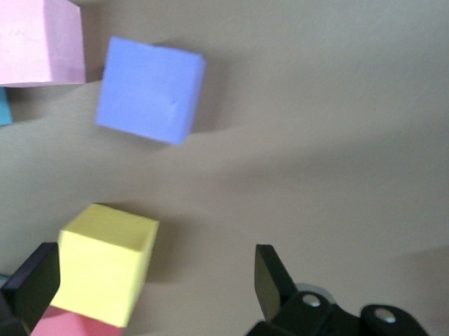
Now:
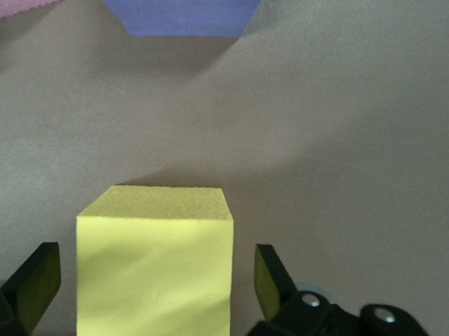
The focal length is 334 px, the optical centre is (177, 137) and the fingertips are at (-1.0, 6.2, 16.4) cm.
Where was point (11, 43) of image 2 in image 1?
[49, 102]
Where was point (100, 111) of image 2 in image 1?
[94, 156]
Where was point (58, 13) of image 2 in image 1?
[81, 90]
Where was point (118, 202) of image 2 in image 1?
[90, 222]
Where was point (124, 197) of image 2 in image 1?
[94, 217]
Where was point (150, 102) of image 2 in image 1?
[126, 159]
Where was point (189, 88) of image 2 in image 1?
[150, 157]
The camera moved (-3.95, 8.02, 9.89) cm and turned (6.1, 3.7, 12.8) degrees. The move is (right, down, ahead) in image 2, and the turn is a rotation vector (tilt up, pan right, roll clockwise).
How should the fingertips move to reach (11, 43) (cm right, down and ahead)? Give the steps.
Match in image 1: (49, 102)
Lens distortion: small
With the camera's turn undone = (49, 102) rotated by (-6.1, -3.7, -12.8) degrees = (23, 169)
Parallax in y = 169 − 43 = 126 px
Pixels from centre = 169 − 137 = 32 px
Depth = (focal length × move down − pixels from centre × move ahead) ÷ parallax = (334 × 8.02 − 32 × 9.89) ÷ 126 = (2678.68 − 316.48) ÷ 126 = 2362.2 ÷ 126 = 18.7 cm
Right of the camera = (x − centre x) × depth ÷ focal length = (11 − 177) × 18.7 ÷ 334 = -9.3 cm
Down from the camera = (y − centre y) × depth ÷ focal length = (43 − 137) × 18.7 ÷ 334 = -5.3 cm
Offset = (right, down, depth) − fingertips = (-9.3, -5.3, 18.7) − (-1.0, 6.2, 16.4) = (-8.3, -11.5, 2.3) cm
Between the fingers? no
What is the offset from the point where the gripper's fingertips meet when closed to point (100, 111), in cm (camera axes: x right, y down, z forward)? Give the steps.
Match in image 1: (94, 156)
Lens distortion: small
With the camera's turn undone = (94, 156) rotated by (-6.1, -3.7, -12.8) degrees = (80, 214)
Parallax in y = 214 − 111 = 103 px
Pixels from centre = 214 − 137 = 77 px
Depth = (focal length × move down − pixels from centre × move ahead) ÷ parallax = (334 × 8.02 − 77 × 9.89) ÷ 103 = (2678.68 − 761.53) ÷ 103 = 1917.15 ÷ 103 = 18.6 cm
Right of the camera = (x − centre x) × depth ÷ focal length = (100 − 177) × 18.6 ÷ 334 = -4.3 cm
Down from the camera = (y − centre y) × depth ÷ focal length = (111 − 137) × 18.6 ÷ 334 = -1.4 cm
Offset = (right, down, depth) − fingertips = (-4.3, -1.4, 18.6) − (-1.0, 6.2, 16.4) = (-3.3, -7.6, 2.2) cm
Between the fingers? no
